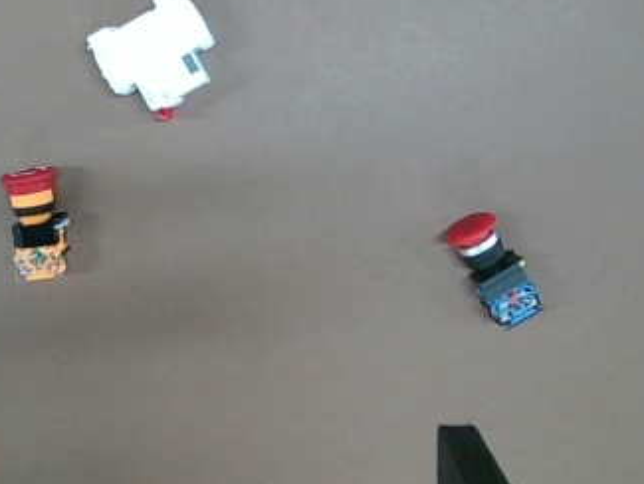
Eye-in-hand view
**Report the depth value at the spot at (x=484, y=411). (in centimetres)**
60.0cm.

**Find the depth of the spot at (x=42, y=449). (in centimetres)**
58.4cm.

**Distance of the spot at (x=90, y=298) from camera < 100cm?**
Yes.

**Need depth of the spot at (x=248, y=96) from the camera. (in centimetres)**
54.7cm.

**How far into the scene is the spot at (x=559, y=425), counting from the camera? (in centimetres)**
60.6cm.

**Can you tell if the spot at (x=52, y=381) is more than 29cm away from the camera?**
Yes.

